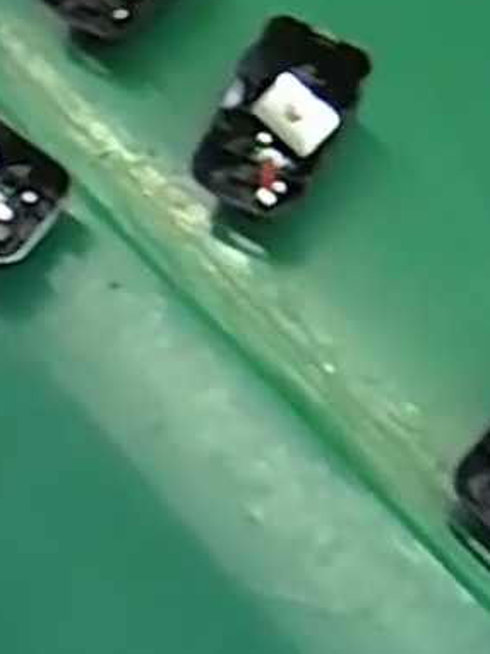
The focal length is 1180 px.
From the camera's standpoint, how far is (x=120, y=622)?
36.6 cm

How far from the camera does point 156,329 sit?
1.330 ft

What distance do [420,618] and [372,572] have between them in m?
0.020

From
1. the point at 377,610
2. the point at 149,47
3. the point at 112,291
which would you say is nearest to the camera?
the point at 377,610

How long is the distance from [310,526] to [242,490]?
2.5 centimetres

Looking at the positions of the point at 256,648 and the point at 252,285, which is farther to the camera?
the point at 252,285

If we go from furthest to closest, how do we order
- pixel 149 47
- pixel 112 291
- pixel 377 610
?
pixel 149 47 > pixel 112 291 > pixel 377 610

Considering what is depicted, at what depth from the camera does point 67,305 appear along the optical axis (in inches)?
16.29

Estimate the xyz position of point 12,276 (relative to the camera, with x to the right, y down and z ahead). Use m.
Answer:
(-0.080, -0.018, 0.421)

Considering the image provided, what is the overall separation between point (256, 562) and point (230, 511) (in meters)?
0.018

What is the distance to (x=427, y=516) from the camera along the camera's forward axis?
373mm

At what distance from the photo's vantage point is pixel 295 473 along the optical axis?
14.96 inches

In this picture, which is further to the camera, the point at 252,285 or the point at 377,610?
the point at 252,285

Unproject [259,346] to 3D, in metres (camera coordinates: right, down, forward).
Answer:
(0.005, 0.007, 0.408)

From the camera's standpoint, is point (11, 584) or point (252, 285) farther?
point (252, 285)

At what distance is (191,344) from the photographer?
40.2cm

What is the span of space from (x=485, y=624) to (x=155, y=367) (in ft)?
0.443

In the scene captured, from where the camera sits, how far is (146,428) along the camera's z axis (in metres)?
0.388

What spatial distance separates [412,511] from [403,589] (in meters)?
0.026

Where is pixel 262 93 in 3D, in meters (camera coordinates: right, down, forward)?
(0.007, -0.085, 0.424)

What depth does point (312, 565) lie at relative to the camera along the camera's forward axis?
0.367 m

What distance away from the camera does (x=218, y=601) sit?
36.5 cm
